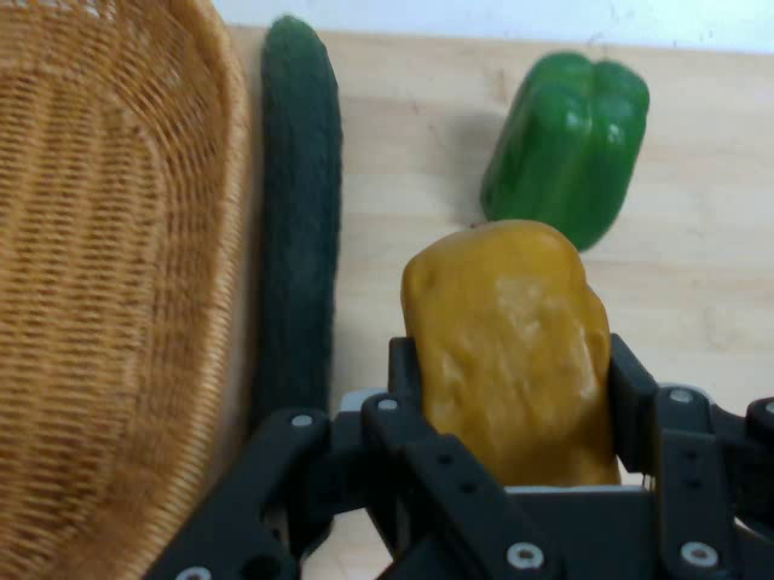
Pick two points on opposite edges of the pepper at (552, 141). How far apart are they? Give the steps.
Real size ≈ 6.2 cm
Opposite edges: (504, 125), (634, 168)
Size in the image = √((634 − 504)² + (168 − 125)²) = 137 px
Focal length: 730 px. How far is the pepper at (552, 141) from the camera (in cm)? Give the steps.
Distance from the camera = focal length × real size ÷ size in the image = 730 × 6.2 ÷ 137 = 33.0 cm
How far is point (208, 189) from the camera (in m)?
0.34
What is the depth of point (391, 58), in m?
0.42
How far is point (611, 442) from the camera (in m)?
0.17
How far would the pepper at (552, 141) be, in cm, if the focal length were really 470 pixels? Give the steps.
Distance from the camera = focal length × real size ÷ size in the image = 470 × 6.2 ÷ 137 = 21.3 cm
